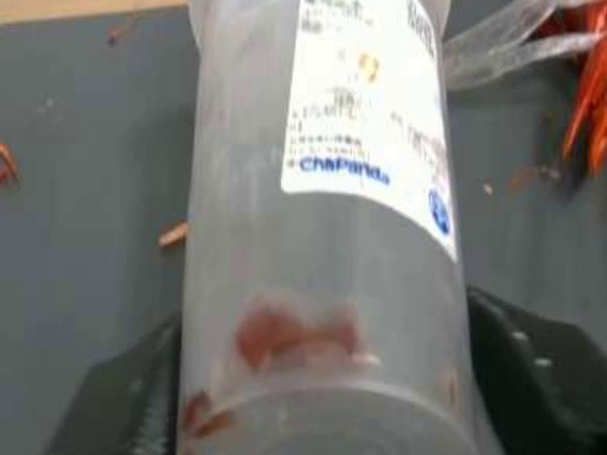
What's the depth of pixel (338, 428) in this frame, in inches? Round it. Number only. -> 4
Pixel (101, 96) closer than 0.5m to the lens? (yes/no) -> yes
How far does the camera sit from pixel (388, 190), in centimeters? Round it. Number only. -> 11
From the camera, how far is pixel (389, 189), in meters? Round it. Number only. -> 0.11
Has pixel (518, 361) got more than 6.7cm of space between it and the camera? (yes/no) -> yes
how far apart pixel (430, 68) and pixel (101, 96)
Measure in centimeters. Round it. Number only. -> 18
